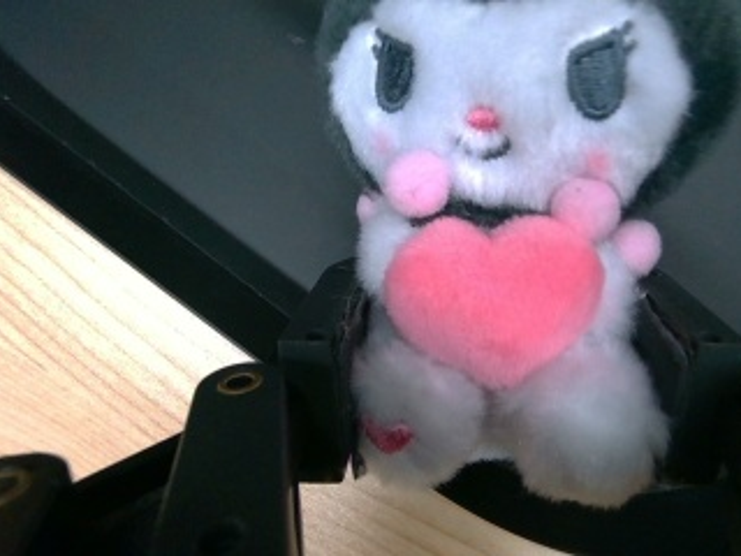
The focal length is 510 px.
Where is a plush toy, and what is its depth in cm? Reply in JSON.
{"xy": [529, 110], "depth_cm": 6.1}
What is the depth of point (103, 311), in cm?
12.7
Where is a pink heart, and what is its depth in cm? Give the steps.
Position in the image: (492, 293)
Opposite edges: (409, 241), (579, 335)
Size in pixels = sqrt((579 - 409)^2 + (335 - 241)^2) = 194 px
Physical size: about 2.4 cm
Depth = focal length * physical size / size in pixels = 510 * 2.4 / 194 = 6.3 cm
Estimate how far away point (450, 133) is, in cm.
6.5
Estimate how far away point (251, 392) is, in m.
0.07
